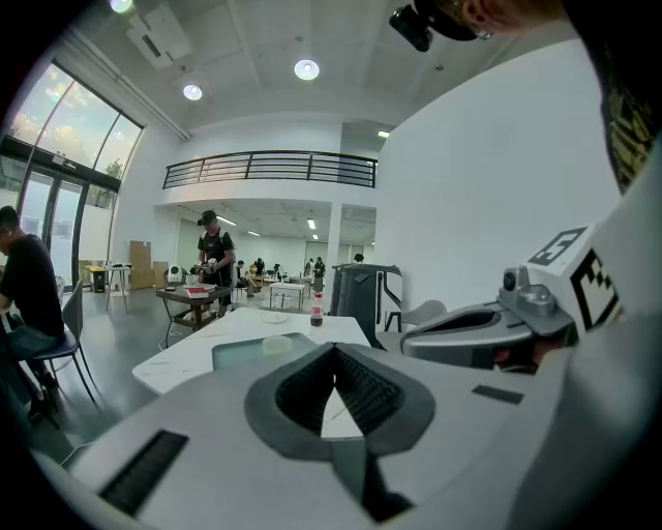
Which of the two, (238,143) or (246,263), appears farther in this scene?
(246,263)

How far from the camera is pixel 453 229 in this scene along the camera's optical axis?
111.4 centimetres

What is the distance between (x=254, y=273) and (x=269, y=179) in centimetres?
395.4

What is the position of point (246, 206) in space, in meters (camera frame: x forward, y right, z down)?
(3.831, -2.339, -1.661)

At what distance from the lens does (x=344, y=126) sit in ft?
11.795

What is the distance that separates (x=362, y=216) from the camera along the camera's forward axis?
4.016 meters

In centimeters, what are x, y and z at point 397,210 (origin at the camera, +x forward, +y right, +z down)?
(217.4, 98.7, -84.7)

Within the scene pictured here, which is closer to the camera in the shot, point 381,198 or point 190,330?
point 190,330

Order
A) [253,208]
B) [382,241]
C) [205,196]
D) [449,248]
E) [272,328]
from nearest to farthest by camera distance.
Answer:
[272,328] → [449,248] → [382,241] → [205,196] → [253,208]

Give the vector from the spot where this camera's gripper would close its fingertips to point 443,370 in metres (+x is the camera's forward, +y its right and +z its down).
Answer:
(-0.057, 0.041, -0.008)

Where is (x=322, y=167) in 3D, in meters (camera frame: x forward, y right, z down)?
(3.221, -0.223, -2.286)

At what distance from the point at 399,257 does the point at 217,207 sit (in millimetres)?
5000

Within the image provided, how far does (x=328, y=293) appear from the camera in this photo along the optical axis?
10.255 feet

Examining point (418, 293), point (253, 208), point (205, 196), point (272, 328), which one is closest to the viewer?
point (272, 328)

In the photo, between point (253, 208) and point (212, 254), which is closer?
point (212, 254)

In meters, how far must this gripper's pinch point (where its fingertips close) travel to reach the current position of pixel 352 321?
0.771

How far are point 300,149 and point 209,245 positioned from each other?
3126mm

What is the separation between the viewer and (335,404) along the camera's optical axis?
283 mm

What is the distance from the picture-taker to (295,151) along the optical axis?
3.181 m

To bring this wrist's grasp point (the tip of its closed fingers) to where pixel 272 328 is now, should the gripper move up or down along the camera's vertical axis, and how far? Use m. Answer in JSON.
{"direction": "down", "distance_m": 0.225}

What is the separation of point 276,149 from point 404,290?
4.164 meters

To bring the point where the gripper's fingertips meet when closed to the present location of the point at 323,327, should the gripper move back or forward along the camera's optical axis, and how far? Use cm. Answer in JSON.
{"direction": "forward", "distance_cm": 61.5}

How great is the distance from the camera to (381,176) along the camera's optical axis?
290.9 centimetres

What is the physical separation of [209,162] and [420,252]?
532.6cm

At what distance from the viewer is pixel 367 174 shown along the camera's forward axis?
328.2 centimetres

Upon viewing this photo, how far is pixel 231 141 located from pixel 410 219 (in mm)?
4915

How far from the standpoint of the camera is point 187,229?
4.383m
